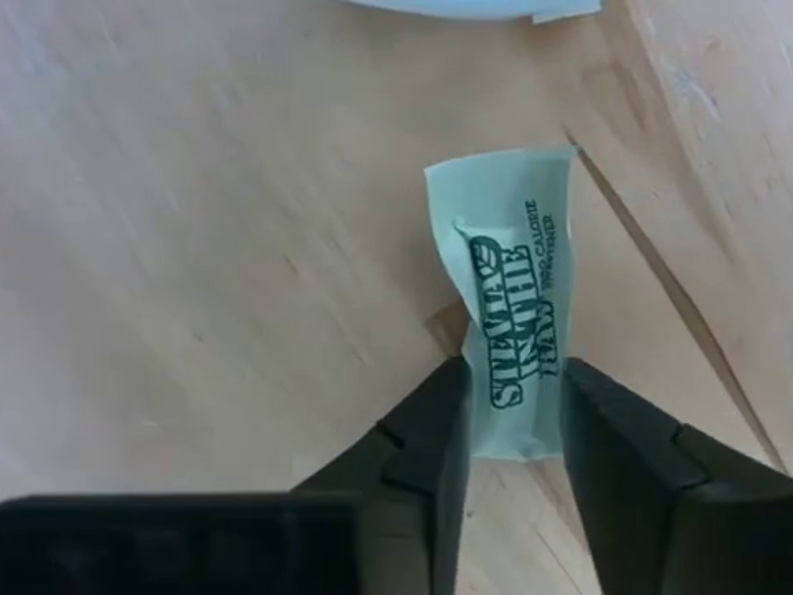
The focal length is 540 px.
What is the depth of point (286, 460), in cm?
10.9
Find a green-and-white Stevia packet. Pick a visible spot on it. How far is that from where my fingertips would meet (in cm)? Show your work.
Where the fingertips would meet: at (526, 387), depth ≈ 10.9 cm
Green-and-white Stevia packet: at (508, 306), depth ≈ 9.5 cm
Forward = object depth - fingertip depth = 9.5 - 10.9 = -1.4 cm
Right of the fingertips ≈ -0.5 cm
Down from the fingertips ≈ -1.7 cm
Straight-line distance = √(forward² + right² + down²) = √((-1.4)² + (-0.5)² + (-1.7)²) = 2.3 cm
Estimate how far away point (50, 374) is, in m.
0.107
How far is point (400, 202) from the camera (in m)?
0.099
